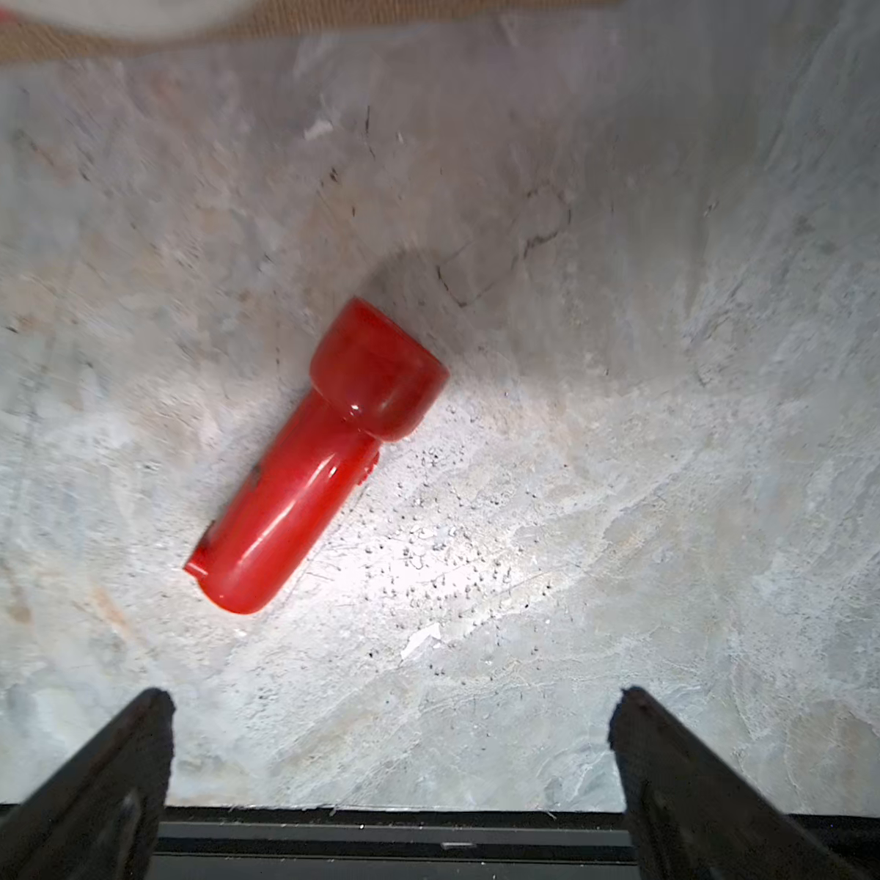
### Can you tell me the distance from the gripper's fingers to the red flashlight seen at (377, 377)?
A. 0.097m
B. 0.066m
A. 0.097m

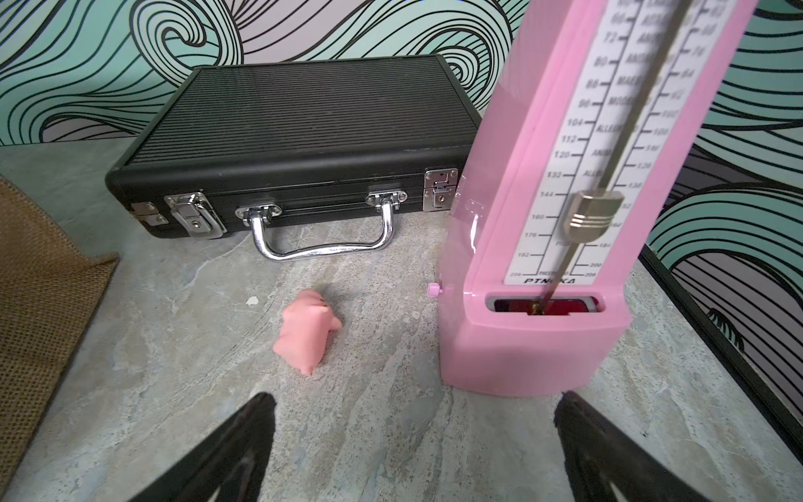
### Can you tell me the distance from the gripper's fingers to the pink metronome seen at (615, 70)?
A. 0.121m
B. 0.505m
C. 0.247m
A. 0.121m

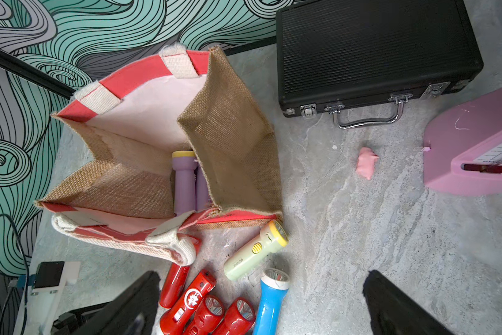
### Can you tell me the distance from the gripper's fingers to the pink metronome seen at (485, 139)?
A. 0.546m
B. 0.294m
B. 0.294m

